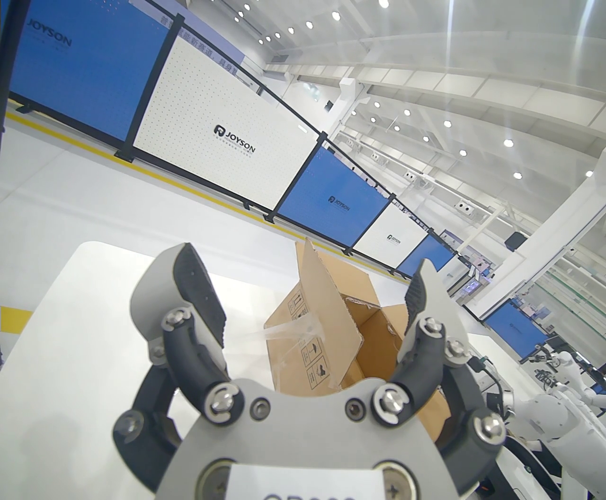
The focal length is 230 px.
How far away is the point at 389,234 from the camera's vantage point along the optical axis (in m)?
3.713

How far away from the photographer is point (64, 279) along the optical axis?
354 mm

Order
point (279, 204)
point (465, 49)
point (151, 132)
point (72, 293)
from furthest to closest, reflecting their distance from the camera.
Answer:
point (465, 49), point (279, 204), point (151, 132), point (72, 293)

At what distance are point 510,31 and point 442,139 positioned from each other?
384.3 centimetres

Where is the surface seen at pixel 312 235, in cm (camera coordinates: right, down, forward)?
(5.7, -21.6, 335.1)

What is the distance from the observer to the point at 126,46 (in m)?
1.447

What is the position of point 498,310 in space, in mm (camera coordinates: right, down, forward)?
(5094, 1627, 5849)

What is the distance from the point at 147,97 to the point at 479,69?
9.341 meters

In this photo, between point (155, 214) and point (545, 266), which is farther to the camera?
point (545, 266)

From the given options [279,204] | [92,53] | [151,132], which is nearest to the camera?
[92,53]

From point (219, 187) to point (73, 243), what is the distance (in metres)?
1.466

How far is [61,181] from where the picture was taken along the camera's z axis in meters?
1.257

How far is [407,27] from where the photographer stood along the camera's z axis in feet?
23.055

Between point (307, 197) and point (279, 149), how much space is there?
68.3 cm

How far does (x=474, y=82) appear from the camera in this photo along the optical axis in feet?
23.035

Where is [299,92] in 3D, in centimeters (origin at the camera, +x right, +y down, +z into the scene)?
(-36.8, -641.9, 901.0)

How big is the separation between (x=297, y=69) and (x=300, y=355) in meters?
12.287

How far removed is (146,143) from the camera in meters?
1.880

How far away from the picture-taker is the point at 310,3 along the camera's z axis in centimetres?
781.3

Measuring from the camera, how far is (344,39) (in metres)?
8.934

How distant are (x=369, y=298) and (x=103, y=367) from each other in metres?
0.588

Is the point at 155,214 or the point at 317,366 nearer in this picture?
the point at 317,366

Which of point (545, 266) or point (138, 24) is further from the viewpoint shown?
point (545, 266)
